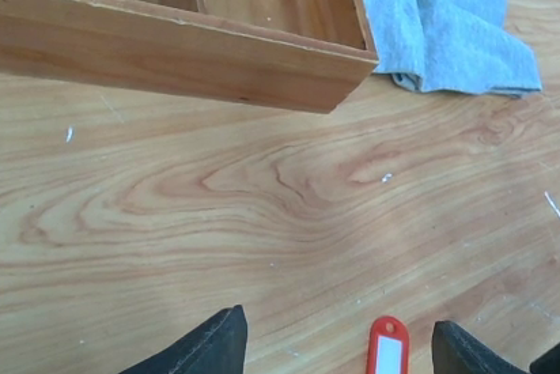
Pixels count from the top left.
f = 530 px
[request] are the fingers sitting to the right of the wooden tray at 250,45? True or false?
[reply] True.
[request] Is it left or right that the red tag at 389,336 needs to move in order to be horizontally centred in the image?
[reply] Left.
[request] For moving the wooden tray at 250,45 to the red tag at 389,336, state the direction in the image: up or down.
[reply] Down.
